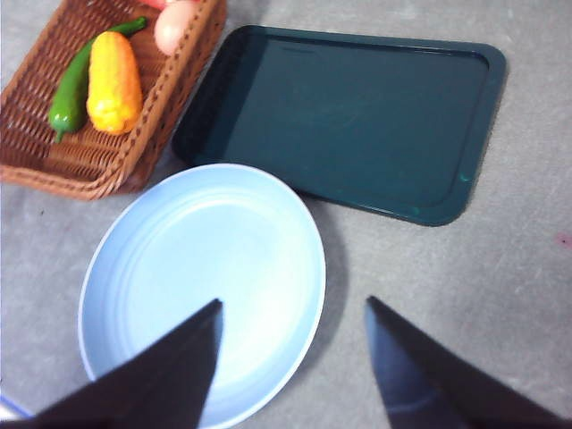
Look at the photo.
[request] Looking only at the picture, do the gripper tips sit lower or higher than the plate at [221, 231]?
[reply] Lower
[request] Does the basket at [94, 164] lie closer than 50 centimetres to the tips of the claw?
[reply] Yes
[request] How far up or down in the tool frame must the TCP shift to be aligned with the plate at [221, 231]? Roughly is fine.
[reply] 6 centimetres down
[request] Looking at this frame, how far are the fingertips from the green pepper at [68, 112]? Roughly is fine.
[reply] Approximately 38 centimetres
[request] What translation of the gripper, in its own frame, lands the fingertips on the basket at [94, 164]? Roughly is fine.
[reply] 19 centimetres to the left; 3 centimetres down; 28 centimetres forward
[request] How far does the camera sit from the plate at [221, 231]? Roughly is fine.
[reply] Approximately 34 centimetres
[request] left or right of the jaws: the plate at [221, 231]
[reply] Left
